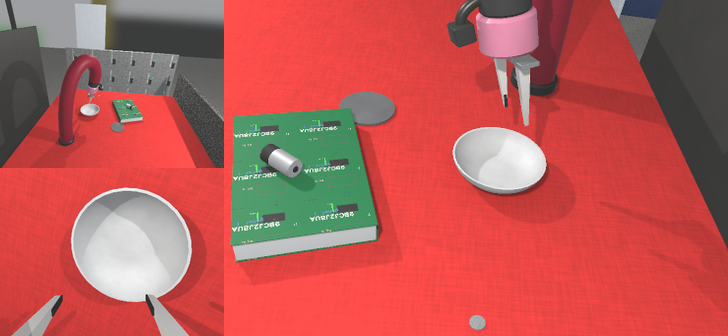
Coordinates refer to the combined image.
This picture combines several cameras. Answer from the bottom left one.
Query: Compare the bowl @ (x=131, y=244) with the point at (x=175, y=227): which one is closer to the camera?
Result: The point at (x=175, y=227)
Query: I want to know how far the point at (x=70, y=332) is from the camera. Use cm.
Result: Roughly 31 centimeters
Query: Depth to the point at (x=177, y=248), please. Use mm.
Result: Roughly 189 millimeters
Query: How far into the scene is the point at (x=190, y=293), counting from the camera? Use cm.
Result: Roughly 23 centimeters
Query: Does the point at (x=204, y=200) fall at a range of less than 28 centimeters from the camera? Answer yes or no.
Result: Yes
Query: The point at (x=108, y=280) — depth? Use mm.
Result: Roughly 228 millimeters
